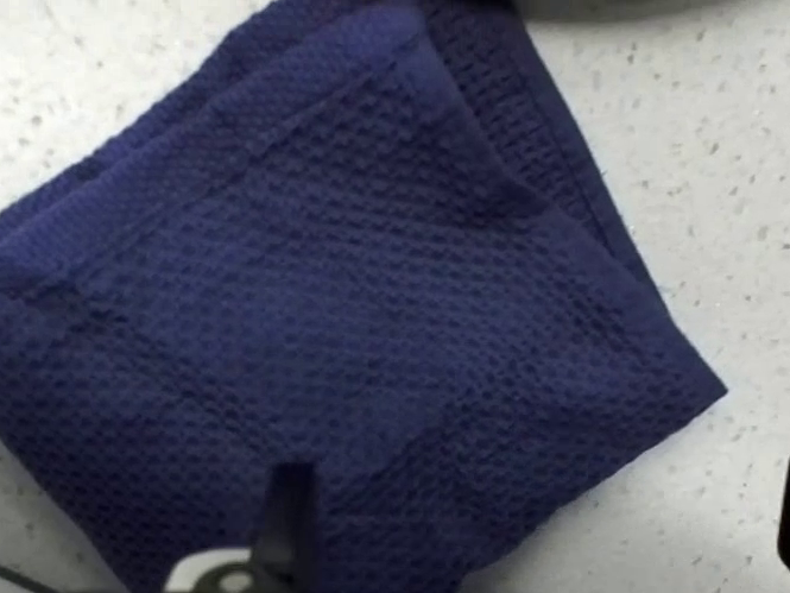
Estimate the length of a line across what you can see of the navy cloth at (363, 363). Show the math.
Actual size ≈ 18.6 cm
Opposite edges: (109, 563), (599, 179)
Size in pixels = √((599 − 109)² + (563 − 179)²) = 623 px
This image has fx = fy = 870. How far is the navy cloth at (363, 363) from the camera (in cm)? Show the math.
Depth = focal length × actual size / size in pixels = 870 × 18.6 / 623 = 26.0 cm
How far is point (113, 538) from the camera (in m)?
0.26
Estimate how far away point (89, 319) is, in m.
0.24
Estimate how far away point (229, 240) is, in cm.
25.0
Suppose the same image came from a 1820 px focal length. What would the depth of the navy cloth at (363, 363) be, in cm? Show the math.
Depth = focal length × actual size / size in pixels = 1820 × 18.6 / 623 = 54.3 cm
